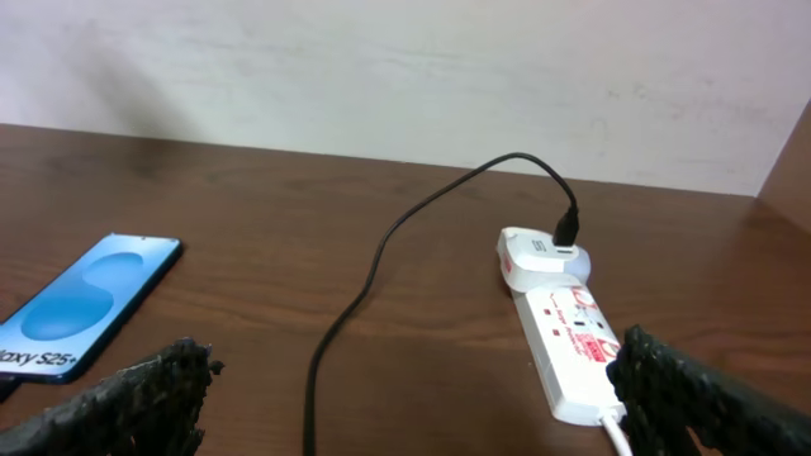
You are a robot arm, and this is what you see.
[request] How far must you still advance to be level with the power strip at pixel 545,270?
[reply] 21.6 cm
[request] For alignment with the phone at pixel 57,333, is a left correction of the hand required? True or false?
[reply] true
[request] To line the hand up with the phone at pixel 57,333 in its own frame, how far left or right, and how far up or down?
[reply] 23.9 cm left / 11.3 cm down
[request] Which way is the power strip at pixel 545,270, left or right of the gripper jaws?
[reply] right
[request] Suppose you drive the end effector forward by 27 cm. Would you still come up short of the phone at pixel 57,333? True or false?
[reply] false
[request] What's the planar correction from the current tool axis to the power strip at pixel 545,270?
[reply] 11.5 cm right / 9.9 cm down
